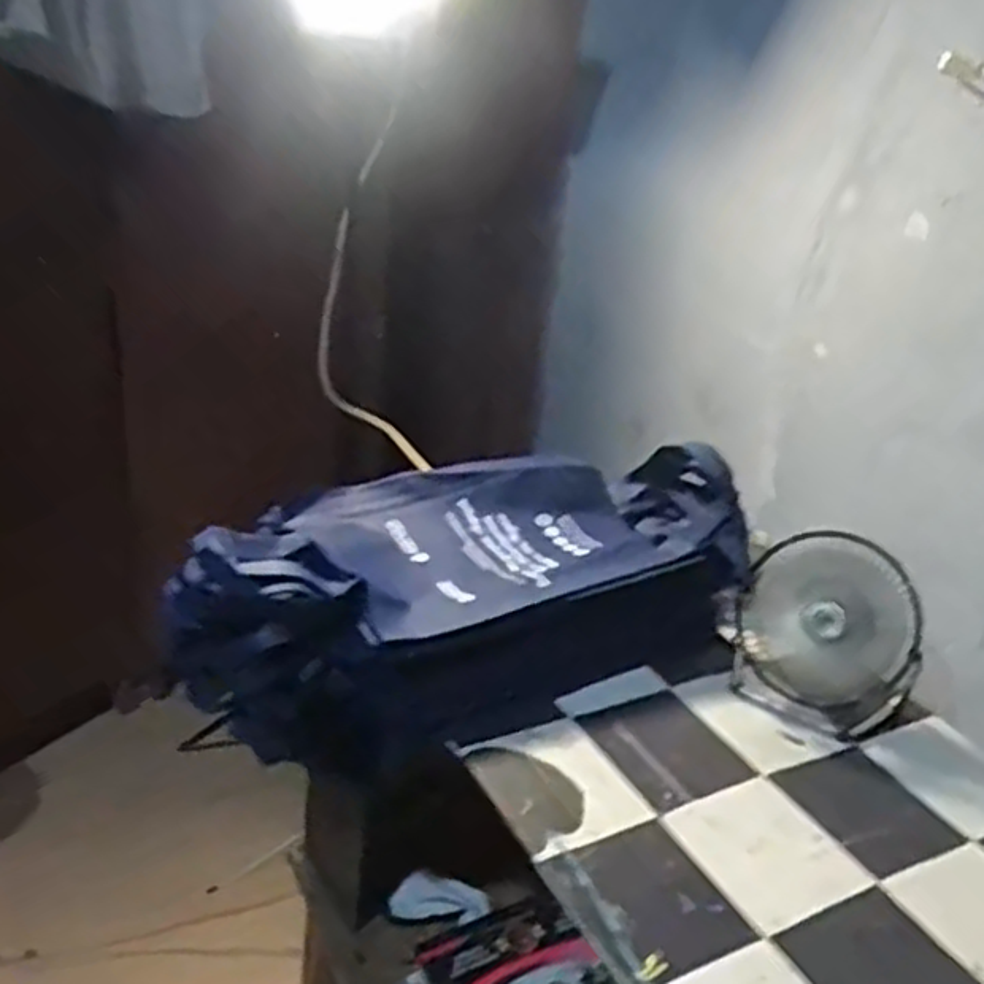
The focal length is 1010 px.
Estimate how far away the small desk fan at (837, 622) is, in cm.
105.6
